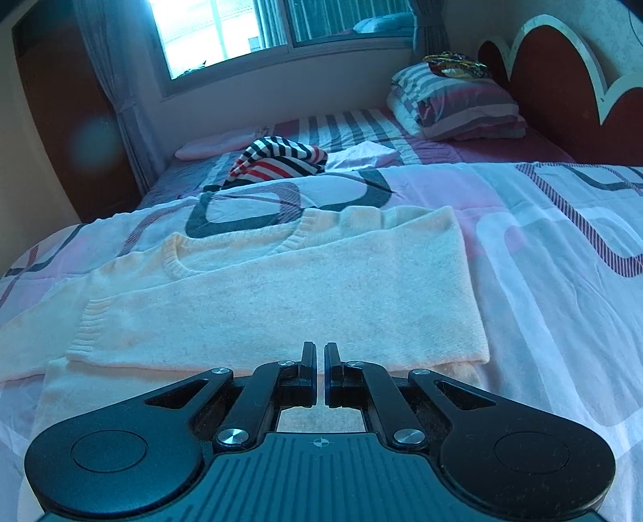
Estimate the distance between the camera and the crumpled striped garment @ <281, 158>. 0.762 meters
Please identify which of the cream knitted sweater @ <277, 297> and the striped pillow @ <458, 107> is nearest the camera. The cream knitted sweater
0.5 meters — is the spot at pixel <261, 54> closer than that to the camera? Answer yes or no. No
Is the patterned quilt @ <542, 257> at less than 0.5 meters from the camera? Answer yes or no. Yes
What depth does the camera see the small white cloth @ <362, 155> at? 0.949 meters
